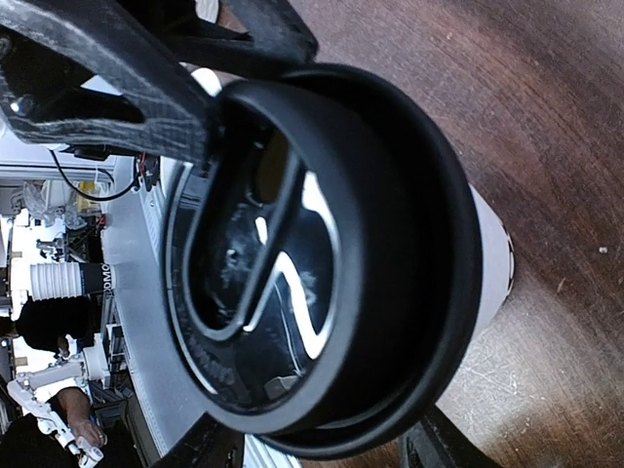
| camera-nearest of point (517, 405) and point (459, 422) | point (517, 405) |
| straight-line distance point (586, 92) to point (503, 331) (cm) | 11.8 |
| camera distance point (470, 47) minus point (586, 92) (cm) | 3.8 |
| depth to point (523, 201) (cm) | 13.0 |
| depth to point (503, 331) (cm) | 13.6 |
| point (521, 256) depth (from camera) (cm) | 13.1 |
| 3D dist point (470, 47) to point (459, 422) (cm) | 20.0 |
